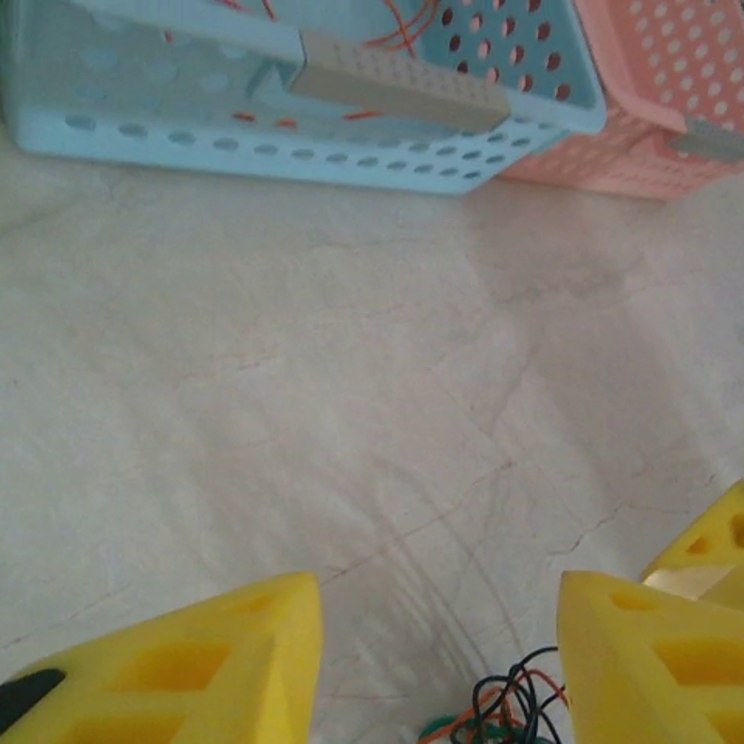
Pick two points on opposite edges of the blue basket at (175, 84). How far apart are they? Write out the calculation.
Real size: about 20.8 cm
Edges: (3, 96), (602, 96)
Apparent size = 602 - 3 = 599 px
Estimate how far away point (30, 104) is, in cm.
16.4
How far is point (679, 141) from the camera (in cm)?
30.1
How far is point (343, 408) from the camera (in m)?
0.23
